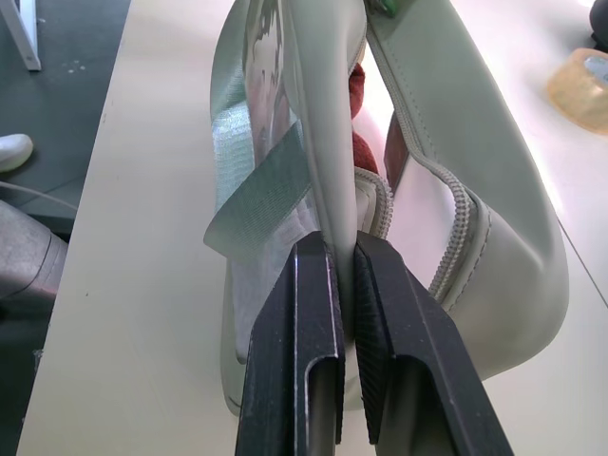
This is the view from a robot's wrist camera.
the spot at <415, 66> distance from lens = 13 centimeters
the spot at <586, 80> camera depth = 41 centimeters
the spot at <531, 95> camera range = 44 centimeters
